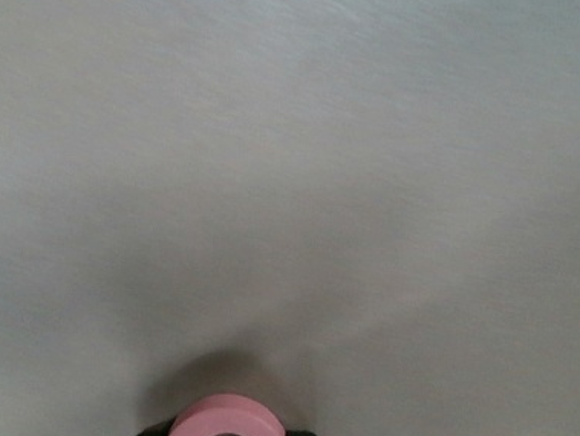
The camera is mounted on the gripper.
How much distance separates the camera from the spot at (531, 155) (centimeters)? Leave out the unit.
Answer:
14.6
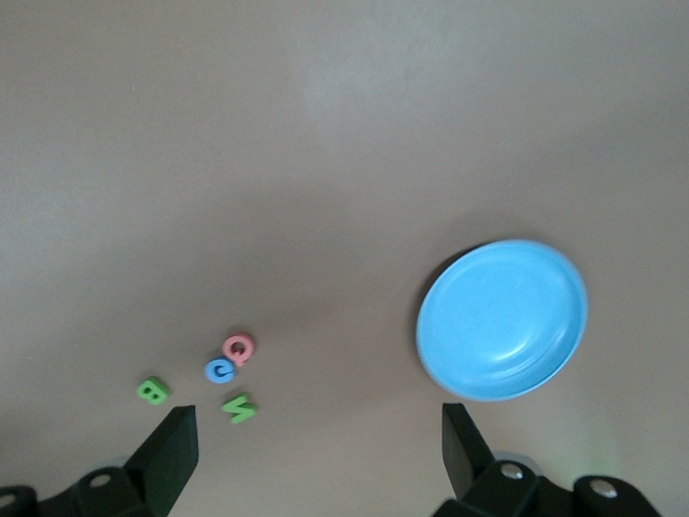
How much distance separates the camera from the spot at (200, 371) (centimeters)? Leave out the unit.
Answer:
48.8
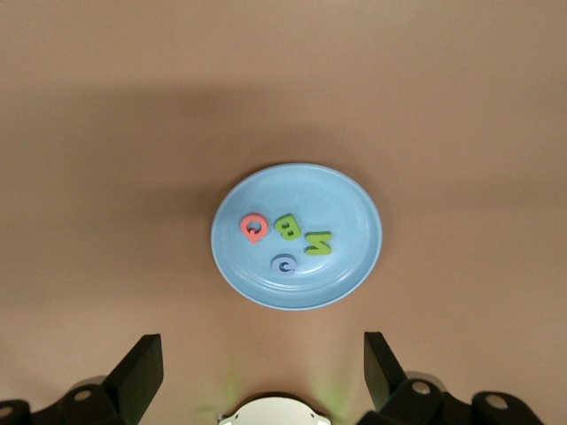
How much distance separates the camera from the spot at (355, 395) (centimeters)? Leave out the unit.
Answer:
55.9
